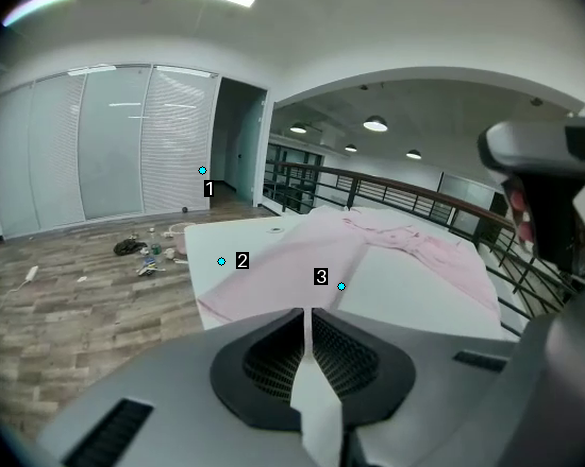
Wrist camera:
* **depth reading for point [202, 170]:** 242.0 centimeters
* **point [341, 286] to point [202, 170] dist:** 293.4 centimeters
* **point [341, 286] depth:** 23.2 centimeters
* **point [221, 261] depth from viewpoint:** 24.7 centimeters
